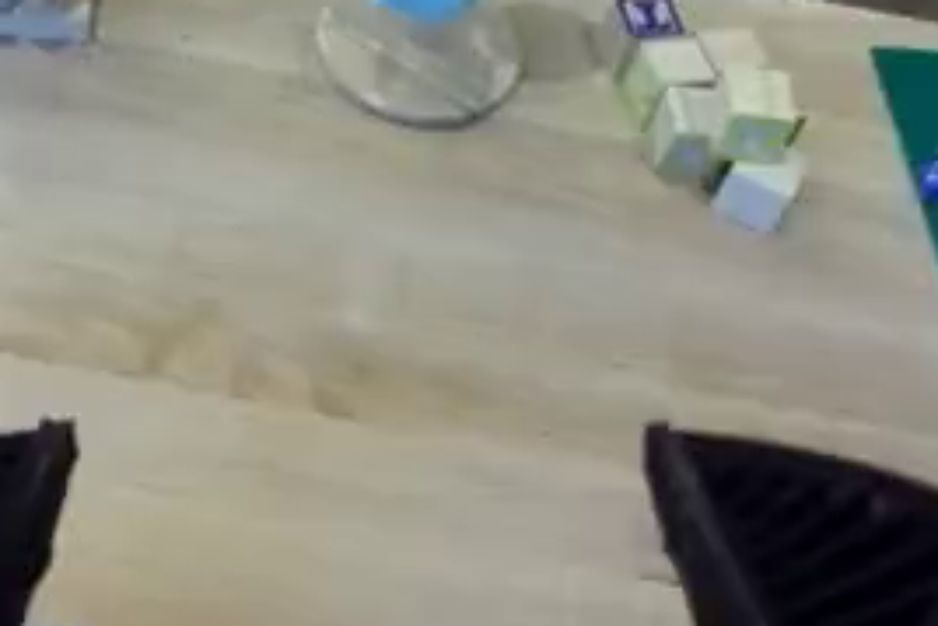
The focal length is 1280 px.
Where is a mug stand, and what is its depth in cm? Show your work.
Pixel: (428, 75)
Edges: (317, 48), (518, 74)
Apparent size = sqrt((518 - 317)^2 + (74 - 48)^2) = 203 px
Real size ≈ 9.9 cm
Depth = focal length * real size / apparent size = 1280 * 9.9 / 203 = 62.4 cm
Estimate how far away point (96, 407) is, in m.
0.504
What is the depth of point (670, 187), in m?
0.608
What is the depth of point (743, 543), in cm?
14.8
